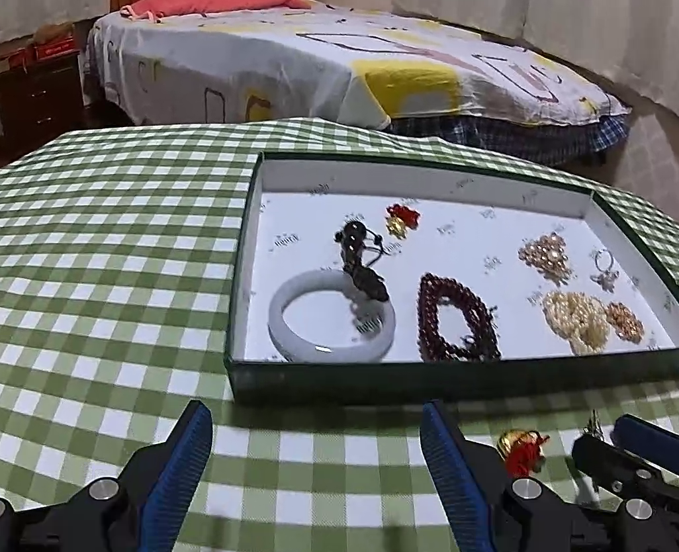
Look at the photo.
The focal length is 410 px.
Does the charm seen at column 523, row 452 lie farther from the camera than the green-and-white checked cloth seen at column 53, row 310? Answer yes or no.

No.

